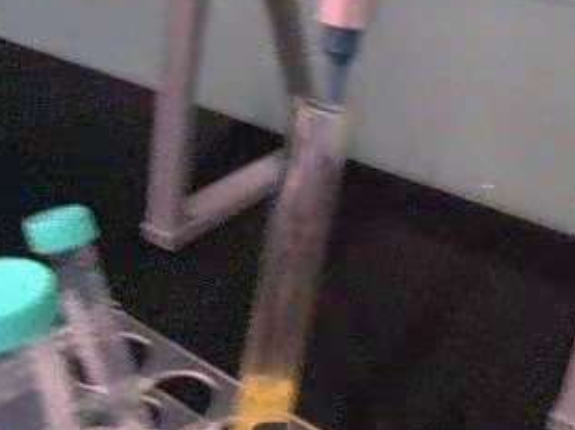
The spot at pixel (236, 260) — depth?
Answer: Roughly 46.9 centimetres.
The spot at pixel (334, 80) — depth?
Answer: Roughly 36.0 centimetres.
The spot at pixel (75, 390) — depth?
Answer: Roughly 27.7 centimetres.
